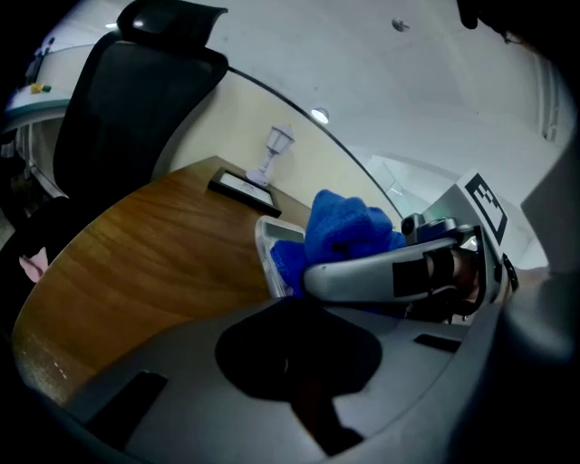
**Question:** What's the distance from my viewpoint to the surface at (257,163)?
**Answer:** 42.6 cm

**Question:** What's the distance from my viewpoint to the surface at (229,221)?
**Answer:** 18.5 cm

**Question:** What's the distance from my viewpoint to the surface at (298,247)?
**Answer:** 10.2 cm

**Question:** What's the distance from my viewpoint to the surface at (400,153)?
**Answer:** 202.6 cm

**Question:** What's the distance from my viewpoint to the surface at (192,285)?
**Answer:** 9.2 cm

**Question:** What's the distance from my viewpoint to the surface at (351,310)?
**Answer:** 7.8 cm

